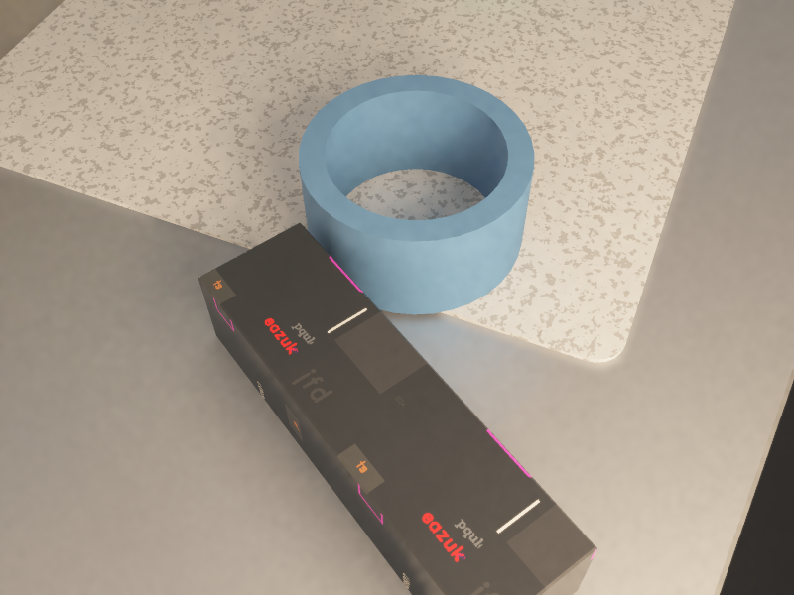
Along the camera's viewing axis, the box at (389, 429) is 11.5 inches out.
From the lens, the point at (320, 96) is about 17.8 inches away.
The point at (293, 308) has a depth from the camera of 12.7 inches.
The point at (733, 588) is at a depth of 42.4 inches.
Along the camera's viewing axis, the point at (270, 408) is 13.6 inches out.
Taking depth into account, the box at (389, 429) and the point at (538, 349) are 3.7 inches apart.
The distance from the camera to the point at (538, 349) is 14.2 inches.
